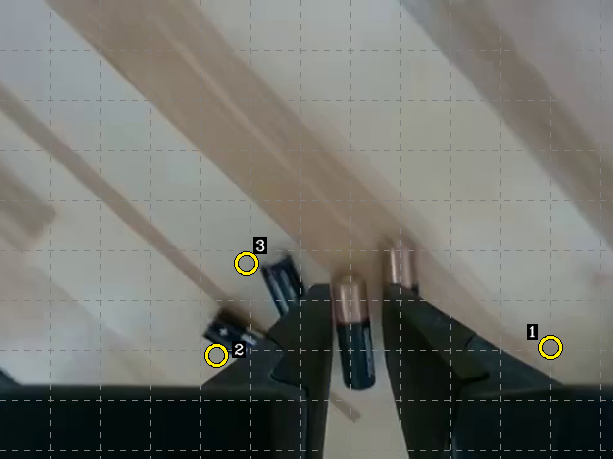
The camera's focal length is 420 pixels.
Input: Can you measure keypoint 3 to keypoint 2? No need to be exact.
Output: I'd say 2 inches.
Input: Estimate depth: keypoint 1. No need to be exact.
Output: The depth is 7 inches.
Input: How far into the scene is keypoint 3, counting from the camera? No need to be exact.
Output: 7 inches, roughly.
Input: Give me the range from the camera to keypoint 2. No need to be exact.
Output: Around 7 inches.
